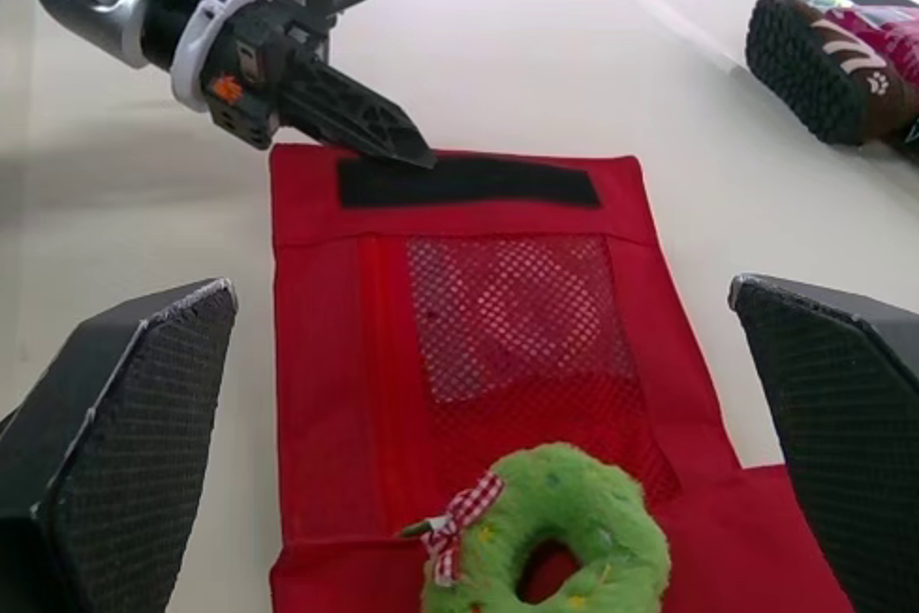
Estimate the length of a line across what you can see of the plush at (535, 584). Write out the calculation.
Physical size: about 7.1 cm
Opposite edges: (422, 606), (670, 560)
Size in pixels = sqrt((670 - 422)^2 + (606 - 560)^2) = 252 px
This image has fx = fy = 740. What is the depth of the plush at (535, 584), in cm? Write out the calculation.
Depth = focal length * physical size / size in pixels = 740 * 7.1 / 252 = 20.8 cm
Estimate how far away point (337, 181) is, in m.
0.36
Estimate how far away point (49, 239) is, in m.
0.35
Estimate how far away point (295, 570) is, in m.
0.23
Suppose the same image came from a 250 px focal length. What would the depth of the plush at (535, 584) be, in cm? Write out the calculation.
Depth = focal length * physical size / size in pixels = 250 * 7.1 / 252 = 7.0 cm
